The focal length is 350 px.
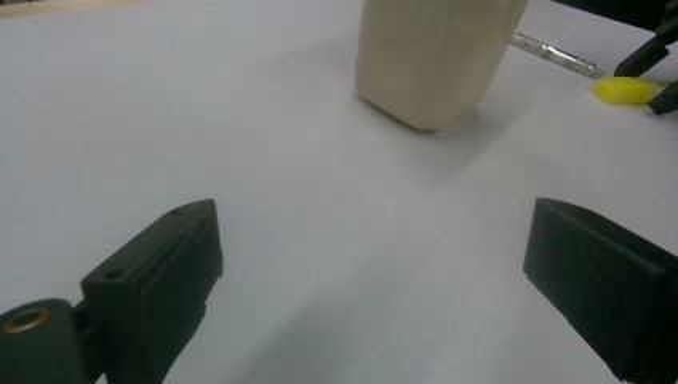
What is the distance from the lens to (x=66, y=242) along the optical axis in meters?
0.154

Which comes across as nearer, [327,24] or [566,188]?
[566,188]

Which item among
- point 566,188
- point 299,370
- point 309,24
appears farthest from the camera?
point 309,24

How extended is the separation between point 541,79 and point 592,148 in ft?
0.329

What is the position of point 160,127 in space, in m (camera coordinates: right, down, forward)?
(-0.111, -0.041, 0.215)

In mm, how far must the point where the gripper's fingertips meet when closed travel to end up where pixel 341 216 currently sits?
69

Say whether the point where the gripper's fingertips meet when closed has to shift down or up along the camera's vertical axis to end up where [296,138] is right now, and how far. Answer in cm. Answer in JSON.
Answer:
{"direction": "up", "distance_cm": 4.2}

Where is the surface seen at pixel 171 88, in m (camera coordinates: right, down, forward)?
(-0.119, -0.074, 0.245)

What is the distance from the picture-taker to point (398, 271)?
6.45 inches

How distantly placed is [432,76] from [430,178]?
61 millimetres

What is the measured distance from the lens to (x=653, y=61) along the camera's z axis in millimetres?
309

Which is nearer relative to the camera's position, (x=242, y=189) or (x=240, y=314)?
(x=240, y=314)

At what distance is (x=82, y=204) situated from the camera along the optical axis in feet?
0.555

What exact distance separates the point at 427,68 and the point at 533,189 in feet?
0.326

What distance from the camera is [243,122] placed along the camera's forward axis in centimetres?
22.7

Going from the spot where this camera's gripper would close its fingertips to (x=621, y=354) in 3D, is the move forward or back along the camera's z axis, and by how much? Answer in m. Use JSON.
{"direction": "back", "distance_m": 0.050}

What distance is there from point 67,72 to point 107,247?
169 millimetres

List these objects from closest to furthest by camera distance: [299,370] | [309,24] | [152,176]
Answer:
[299,370] < [152,176] < [309,24]

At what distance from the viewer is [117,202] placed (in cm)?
17.2

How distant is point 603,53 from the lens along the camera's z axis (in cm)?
38.5

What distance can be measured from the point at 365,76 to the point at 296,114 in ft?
0.177

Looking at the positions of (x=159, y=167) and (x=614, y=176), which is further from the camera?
(x=614, y=176)

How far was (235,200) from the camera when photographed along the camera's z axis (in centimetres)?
18.2

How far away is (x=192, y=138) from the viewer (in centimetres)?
21.1

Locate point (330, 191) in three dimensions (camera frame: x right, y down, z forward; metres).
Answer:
(-0.005, -0.001, 0.194)

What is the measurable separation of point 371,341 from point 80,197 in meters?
0.156

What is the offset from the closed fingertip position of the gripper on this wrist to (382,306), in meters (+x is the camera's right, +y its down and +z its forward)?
(0.009, 0.042, 0.037)
